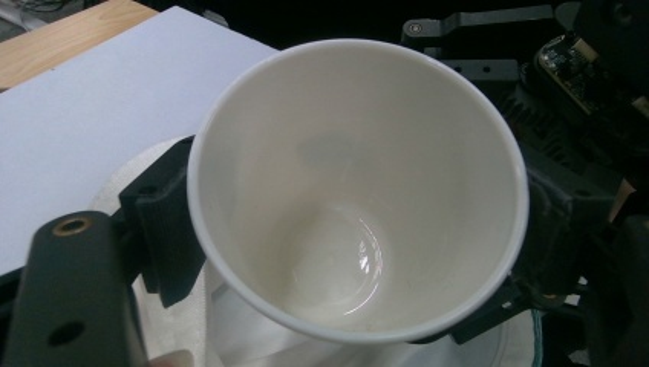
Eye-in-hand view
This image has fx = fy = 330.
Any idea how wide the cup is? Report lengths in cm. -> 7.8 cm
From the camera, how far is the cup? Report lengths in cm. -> 13.5 cm
